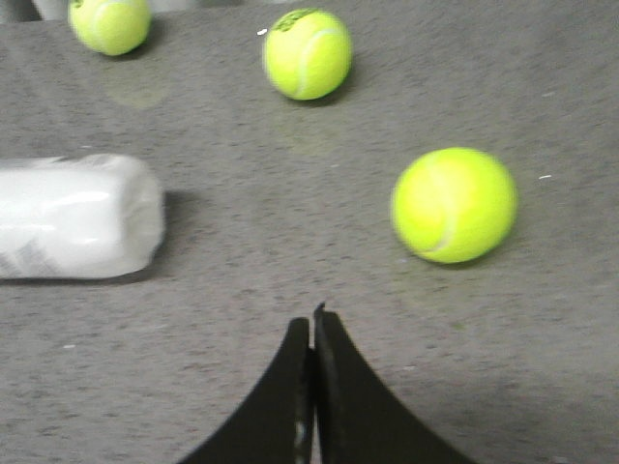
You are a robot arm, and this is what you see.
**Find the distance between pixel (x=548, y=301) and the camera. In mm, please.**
276 mm.

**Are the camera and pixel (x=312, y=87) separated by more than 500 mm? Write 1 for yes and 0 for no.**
0

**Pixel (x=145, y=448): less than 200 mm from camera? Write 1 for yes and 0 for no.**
0

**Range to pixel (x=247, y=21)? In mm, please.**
483 mm.

